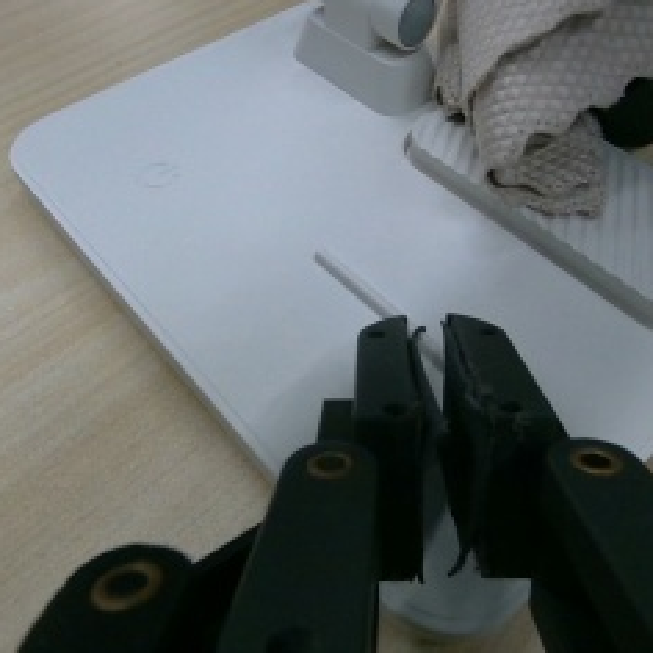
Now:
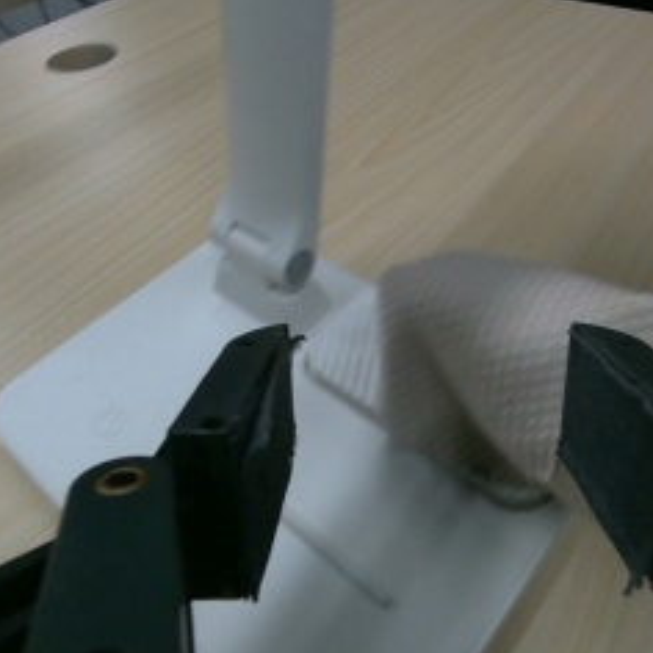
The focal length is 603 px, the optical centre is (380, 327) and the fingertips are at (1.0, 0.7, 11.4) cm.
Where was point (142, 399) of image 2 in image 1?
[198, 156]
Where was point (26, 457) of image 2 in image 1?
[53, 206]
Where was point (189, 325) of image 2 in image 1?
[260, 89]
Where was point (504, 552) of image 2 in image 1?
out of view
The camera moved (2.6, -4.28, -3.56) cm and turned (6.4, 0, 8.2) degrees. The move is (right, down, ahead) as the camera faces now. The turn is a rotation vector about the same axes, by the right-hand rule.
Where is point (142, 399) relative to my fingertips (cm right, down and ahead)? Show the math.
Match in image 1: (198, 156)
Lens distortion: small
With the camera's turn undone = (198, 156) rotated by (-6.4, 0, -8.2) degrees = (185, 253)
Shift in y = 253 − 399 = -146 px
Pixels from centre = 253 − 327 = -74 px
Depth = (focal length × move down − pixels from centre × move ahead) ÷ shift = (603 × (-4.28) − (-74) × (-3.56)) ÷ (-146) = (-2580.84 − 263.44) ÷ (-146) = -2844.28 ÷ (-146) = 19.5 cm
Right of the camera = (x − centre x) × depth ÷ focal length = (142 − 380) × 19.5 ÷ 603 = -7.7 cm
Down from the camera = (y − centre y) × depth ÷ focal length = (399 − 327) × 19.5 ÷ 603 = 2.3 cm
Offset = (right, down, depth) − fingertips = (-7.7, 2.3, 19.5) − (1.0, 0.7, 11.4) = (-8.7, 1.6, 8.1) cm
Would closing now pinch that exact spot? no
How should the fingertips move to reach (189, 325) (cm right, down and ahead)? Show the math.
Match in image 1: (260, 89)
Lens distortion: small
With the camera's turn undone = (260, 89) rotated by (-6.4, 0, -8.2) degrees = (237, 182)
Shift in y = 182 − 325 = -143 px
Pixels from centre = 182 − 327 = -145 px
Depth = (focal length × move down − pixels from centre × move ahead) ÷ shift = (603 × (-4.28) − (-145) × (-3.56)) ÷ (-143) = (-2580.84 − 516.2) ÷ (-143) = -3097.04 ÷ (-143) = 21.7 cm
Right of the camera = (x − centre x) × depth ÷ focal length = (189 − 380) × 21.7 ÷ 603 = -6.9 cm
Down from the camera = (y − centre y) × depth ÷ focal length = (325 − 327) × 21.7 ÷ 603 = -0.1 cm
Offset = (right, down, depth) − fingertips = (-6.9, -0.1, 21.7) − (1.0, 0.7, 11.4) = (-7.9, -0.8, 10.3) cm
Would closing now pinch that exact spot? no
